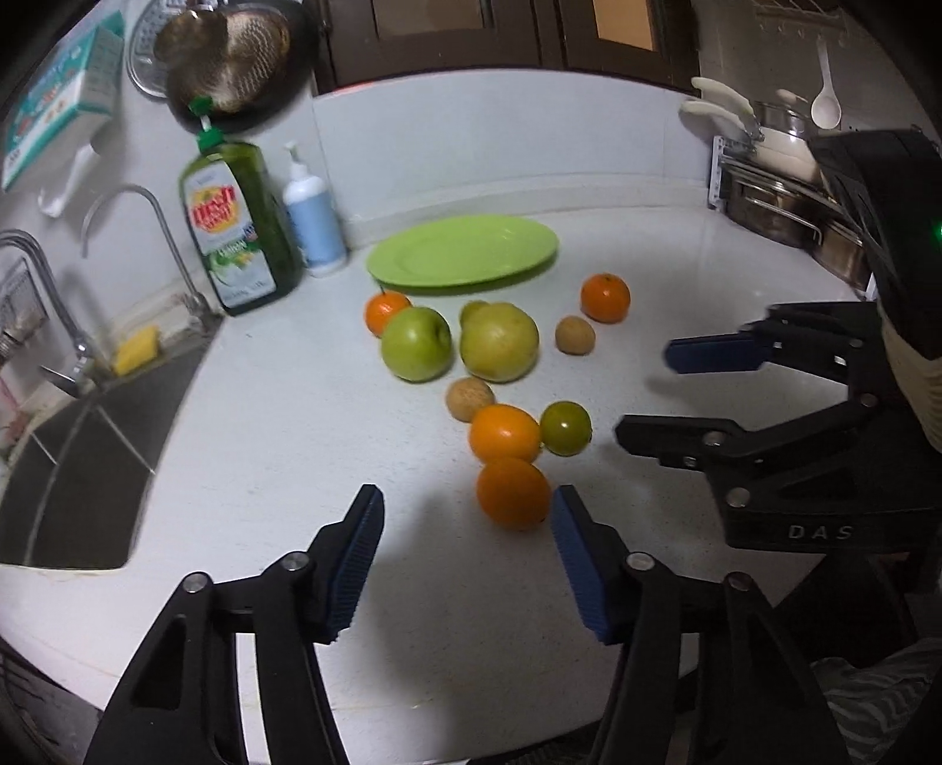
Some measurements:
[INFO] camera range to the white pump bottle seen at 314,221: 381 millimetres
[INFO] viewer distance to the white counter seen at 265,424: 240 millimetres
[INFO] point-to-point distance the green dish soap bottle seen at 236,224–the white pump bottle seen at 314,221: 100 millimetres
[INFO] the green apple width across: 48 millimetres
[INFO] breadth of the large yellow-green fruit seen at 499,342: 50 millimetres
